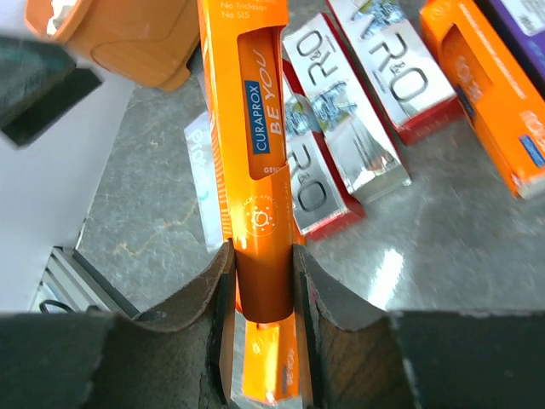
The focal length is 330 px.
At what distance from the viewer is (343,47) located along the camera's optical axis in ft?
0.986

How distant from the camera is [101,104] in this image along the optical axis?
0.617 metres

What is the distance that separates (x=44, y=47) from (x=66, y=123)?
51.9 centimetres

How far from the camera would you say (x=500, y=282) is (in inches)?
8.87

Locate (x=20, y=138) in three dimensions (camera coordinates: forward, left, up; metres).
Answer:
(0.234, 0.178, 0.048)

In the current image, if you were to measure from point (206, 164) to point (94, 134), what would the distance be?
0.372m

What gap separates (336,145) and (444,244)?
0.114 metres

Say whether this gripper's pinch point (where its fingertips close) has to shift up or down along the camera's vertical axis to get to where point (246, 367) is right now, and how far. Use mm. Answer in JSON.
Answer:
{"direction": "down", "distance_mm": 122}

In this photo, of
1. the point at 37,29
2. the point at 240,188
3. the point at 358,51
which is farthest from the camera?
the point at 37,29

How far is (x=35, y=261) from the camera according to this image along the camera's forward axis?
63.8 cm

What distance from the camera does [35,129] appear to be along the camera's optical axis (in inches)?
9.25

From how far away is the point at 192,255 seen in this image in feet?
1.354

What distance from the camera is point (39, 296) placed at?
2.114 feet

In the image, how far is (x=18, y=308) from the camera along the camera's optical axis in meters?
0.640

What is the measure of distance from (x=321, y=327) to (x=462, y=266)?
8.56 inches

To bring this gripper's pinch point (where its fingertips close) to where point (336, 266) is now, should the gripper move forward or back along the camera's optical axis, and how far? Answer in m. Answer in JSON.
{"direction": "forward", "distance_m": 0.149}

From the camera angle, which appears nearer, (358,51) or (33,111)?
(33,111)

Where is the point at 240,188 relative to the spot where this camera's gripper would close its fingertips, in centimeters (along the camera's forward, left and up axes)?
(-1.2, 1.1, 2.8)

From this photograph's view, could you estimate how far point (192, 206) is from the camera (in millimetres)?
432

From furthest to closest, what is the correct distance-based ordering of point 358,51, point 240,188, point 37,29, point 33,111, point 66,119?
1. point 66,119
2. point 37,29
3. point 358,51
4. point 33,111
5. point 240,188

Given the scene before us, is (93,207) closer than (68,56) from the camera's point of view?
No

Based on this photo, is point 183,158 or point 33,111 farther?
point 183,158

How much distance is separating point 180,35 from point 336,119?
0.966ft

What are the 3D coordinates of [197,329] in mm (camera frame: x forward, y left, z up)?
(63, 14, -24)

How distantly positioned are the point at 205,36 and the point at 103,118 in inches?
22.73

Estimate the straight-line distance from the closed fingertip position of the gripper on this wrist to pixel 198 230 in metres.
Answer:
0.280

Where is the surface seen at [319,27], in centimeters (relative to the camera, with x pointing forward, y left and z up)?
(31.9, -4.7, 17.1)
